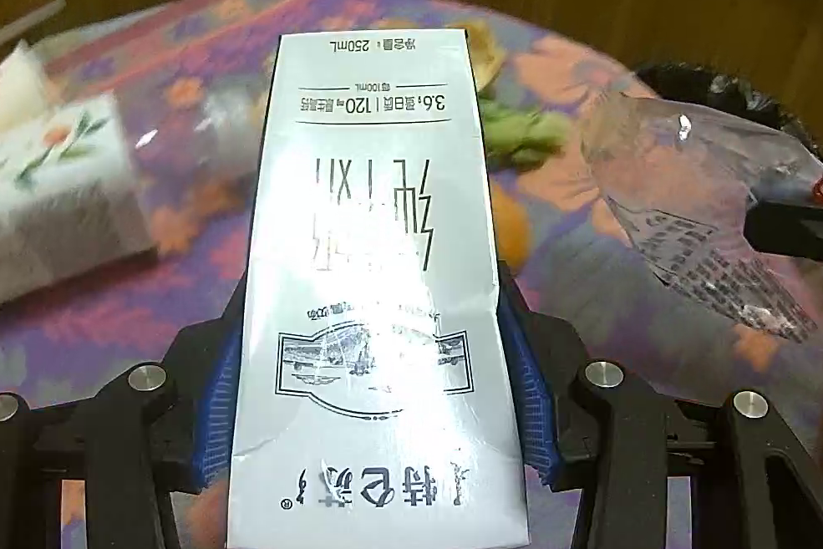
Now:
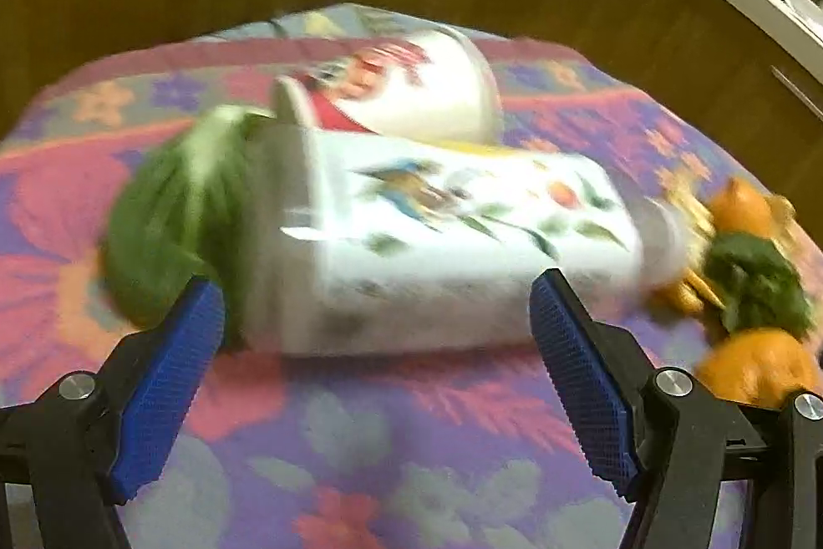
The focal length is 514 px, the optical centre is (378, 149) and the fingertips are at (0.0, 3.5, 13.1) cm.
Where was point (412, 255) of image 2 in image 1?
out of view
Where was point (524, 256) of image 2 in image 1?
[7, 195]
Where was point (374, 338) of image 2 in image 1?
out of view
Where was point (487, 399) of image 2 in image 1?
[100, 319]
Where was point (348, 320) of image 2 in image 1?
out of view
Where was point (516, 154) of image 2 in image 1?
[39, 117]
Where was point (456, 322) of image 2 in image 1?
[8, 260]
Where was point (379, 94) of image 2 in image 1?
out of view
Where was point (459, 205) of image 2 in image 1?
out of view
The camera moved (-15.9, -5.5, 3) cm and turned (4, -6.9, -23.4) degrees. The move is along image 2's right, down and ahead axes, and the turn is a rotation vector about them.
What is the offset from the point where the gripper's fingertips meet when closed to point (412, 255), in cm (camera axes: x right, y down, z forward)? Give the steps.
Match in image 1: out of view, so can't triangulate
Estimated depth ≈ 13.1 cm
Right of the camera = (x - centre x) × depth / focal length = (412 - 378) × 13.1 / 514 = 0.9 cm
Down from the camera = (y - centre y) × depth / focal length = (255 - 149) × 13.1 / 514 = 2.7 cm
Offset = (right, down, depth) - fingertips = (0.9, 2.7, 13.1) - (0.0, 3.5, 13.1) = (0.9, -0.8, 0.0) cm
Between the fingers? yes
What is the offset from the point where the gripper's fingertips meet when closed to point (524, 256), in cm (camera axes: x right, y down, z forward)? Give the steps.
Match in image 1: (7, 195)
Lens distortion: too large to triangulate
Estimated depth ≈ 14.3 cm
Right of the camera ≈ 4.2 cm
Down from the camera ≈ 3.1 cm
Offset = (right, down, depth) - fingertips = (4.2, 3.1, 14.3) - (0.0, 3.5, 13.1) = (4.2, -0.4, 1.2) cm
Between the fingers? maybe
